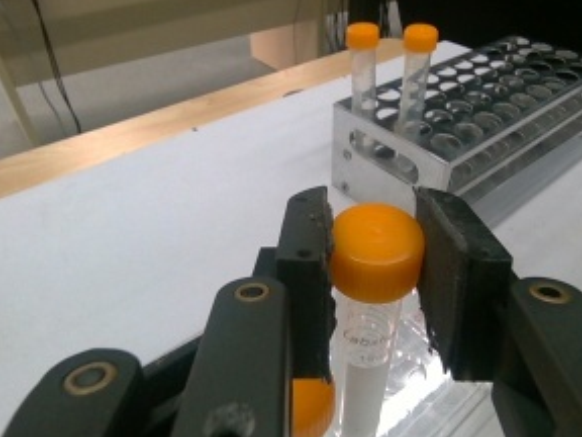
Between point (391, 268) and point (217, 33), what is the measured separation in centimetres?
170.0

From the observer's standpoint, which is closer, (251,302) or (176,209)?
(251,302)

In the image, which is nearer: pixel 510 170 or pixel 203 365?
pixel 203 365

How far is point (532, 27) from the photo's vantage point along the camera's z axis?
1.054 metres

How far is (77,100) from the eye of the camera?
2100mm

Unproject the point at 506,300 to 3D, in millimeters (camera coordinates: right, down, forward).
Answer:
(38, 15, 75)

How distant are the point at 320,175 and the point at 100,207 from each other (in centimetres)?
17.6

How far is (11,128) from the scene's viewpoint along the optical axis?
1.881 m

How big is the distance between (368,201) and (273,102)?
201 mm

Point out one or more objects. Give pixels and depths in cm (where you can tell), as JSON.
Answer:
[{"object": "clear tube", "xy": [366, 344]}, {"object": "metal tube rack", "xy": [506, 102], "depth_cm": 30.7}]

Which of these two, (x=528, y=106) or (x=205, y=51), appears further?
(x=205, y=51)

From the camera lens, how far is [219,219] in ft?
1.101

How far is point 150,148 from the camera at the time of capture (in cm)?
41.4

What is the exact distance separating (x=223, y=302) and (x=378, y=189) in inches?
10.10

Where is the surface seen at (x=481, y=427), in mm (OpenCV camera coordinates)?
(94, 103, 208)

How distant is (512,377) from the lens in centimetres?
7.1

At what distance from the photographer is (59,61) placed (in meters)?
1.385

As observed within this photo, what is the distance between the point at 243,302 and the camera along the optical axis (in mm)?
71
